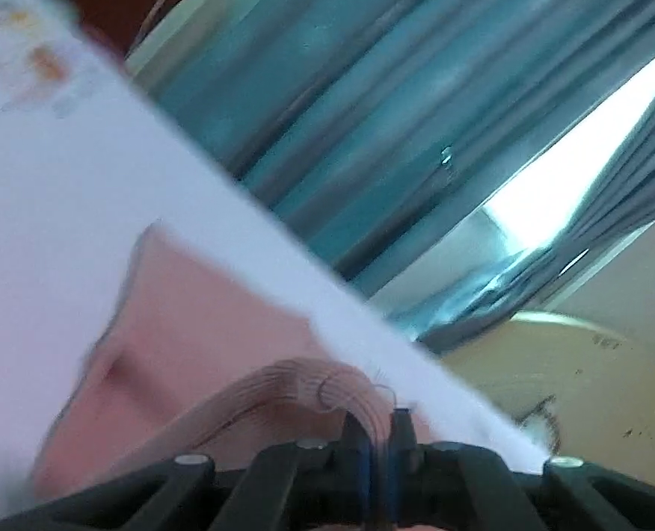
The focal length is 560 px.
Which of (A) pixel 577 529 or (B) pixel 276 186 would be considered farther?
(B) pixel 276 186

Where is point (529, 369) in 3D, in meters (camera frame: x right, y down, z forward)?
(0.676, 0.349, 1.771)

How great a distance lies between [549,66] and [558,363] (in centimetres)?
99.0

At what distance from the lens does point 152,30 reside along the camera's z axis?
1350 millimetres

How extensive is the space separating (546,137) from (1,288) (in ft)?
4.726

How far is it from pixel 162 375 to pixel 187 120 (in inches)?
47.99

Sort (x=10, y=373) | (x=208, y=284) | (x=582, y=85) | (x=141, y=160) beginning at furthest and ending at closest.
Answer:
(x=582, y=85) → (x=141, y=160) → (x=208, y=284) → (x=10, y=373)

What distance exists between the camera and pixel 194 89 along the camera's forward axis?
4.500 feet

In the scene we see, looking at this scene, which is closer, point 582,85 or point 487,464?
point 487,464

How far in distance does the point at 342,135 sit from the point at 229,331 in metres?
1.143

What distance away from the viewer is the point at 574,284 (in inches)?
68.69

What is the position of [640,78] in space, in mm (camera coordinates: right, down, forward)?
(920, -573, 1410)

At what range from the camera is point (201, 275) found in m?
0.433

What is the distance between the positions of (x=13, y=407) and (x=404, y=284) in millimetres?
1518

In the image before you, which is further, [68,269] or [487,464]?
[68,269]

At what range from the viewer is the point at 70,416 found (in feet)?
0.729

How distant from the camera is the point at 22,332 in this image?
0.235 m

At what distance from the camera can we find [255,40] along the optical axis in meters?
1.333

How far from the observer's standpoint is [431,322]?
1642 millimetres

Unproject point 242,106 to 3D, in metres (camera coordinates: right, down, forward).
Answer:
(-0.223, -0.410, 1.391)

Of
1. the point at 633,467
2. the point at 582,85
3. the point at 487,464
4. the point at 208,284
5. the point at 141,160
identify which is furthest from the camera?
the point at 633,467

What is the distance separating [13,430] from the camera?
0.191 meters

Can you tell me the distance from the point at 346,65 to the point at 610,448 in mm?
1720
